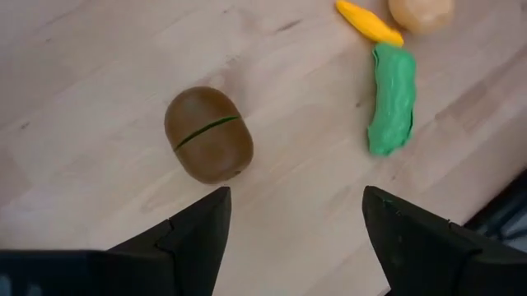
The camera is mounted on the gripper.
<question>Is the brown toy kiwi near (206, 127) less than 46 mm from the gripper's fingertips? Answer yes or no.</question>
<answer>no</answer>
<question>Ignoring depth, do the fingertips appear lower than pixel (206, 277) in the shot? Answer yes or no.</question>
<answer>No.</answer>
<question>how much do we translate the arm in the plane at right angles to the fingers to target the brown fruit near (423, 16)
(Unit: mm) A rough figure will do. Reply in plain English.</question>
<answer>About 114 mm right and 85 mm up.</answer>
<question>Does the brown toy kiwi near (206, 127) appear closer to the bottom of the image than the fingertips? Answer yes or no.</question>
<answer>No.</answer>
